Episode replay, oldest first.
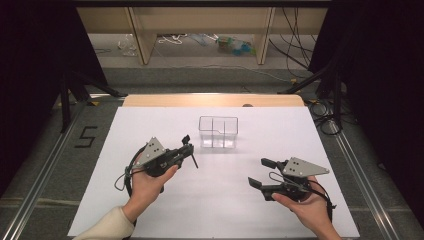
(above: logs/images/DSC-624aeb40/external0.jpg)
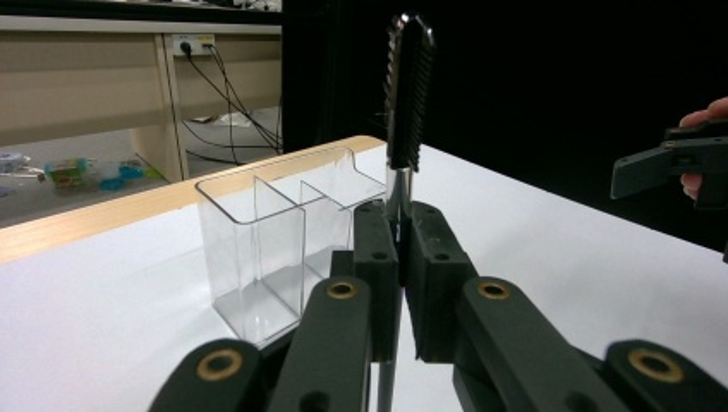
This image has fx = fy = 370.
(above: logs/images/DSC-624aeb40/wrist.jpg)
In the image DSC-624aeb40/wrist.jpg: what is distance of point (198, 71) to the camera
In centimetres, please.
153.1 cm
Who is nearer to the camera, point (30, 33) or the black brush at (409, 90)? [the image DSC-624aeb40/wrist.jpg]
the black brush at (409, 90)
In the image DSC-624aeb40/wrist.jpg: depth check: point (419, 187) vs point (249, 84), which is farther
point (249, 84)
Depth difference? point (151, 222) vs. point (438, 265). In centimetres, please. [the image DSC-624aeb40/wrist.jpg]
28.8 cm
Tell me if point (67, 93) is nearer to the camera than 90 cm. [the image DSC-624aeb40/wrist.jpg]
no
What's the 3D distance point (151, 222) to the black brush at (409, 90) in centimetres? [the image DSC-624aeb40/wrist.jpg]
35.9 cm
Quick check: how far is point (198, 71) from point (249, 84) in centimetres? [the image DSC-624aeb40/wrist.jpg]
25.0 cm
